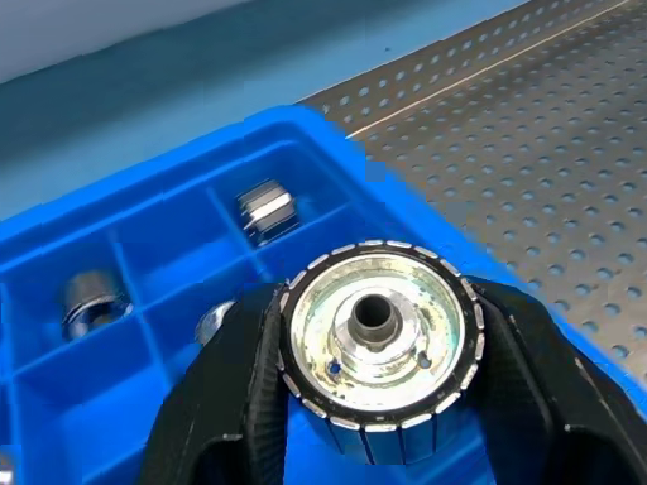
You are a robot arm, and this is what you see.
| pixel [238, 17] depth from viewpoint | 47 centimetres |
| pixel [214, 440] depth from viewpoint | 6 centimetres |
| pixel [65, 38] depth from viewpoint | 42 centimetres |
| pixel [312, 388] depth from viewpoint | 8 centimetres |
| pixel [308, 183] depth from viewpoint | 25 centimetres |
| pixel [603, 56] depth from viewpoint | 35 centimetres |
